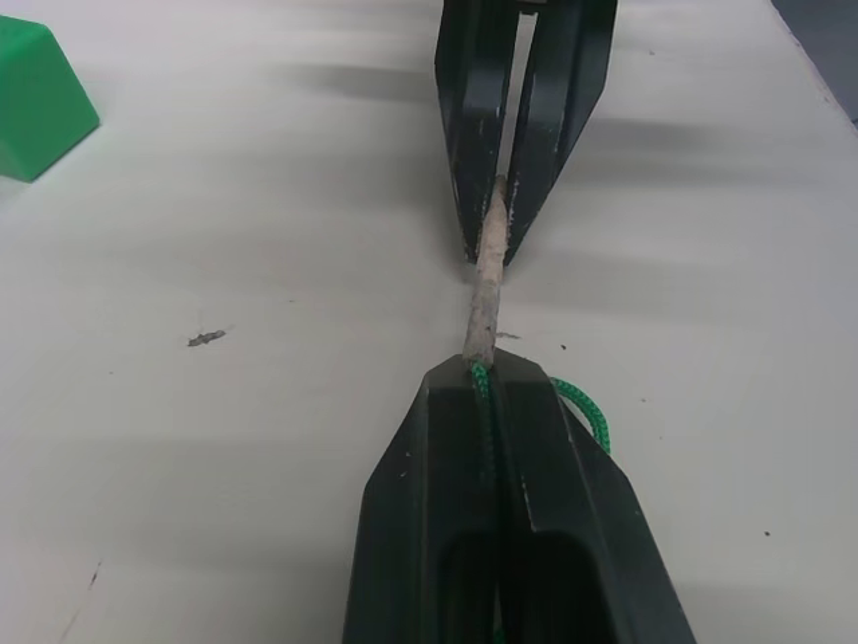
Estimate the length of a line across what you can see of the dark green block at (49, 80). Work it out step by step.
Physical size ≈ 3.4 cm
Edges: (49, 30), (49, 165)
Apparent size = 165 − 30 = 135 px
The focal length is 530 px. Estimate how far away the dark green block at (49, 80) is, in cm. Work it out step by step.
Depth = focal length × physical size / apparent size = 530 × 3.4 / 135 = 13.3 cm
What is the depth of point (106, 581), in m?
0.087
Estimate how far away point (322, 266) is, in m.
0.124
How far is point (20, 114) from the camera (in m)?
0.134
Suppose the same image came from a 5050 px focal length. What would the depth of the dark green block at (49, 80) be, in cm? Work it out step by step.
Depth = focal length × physical size / apparent size = 5050 × 3.4 / 135 = 127.2 cm
